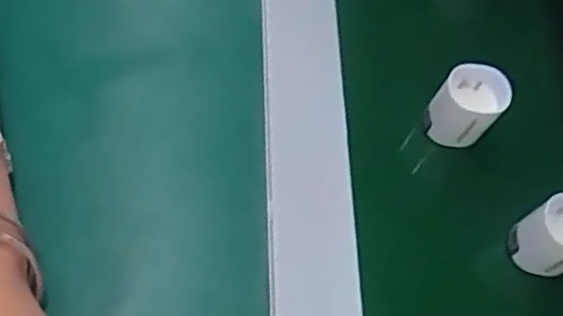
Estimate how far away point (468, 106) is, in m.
0.32
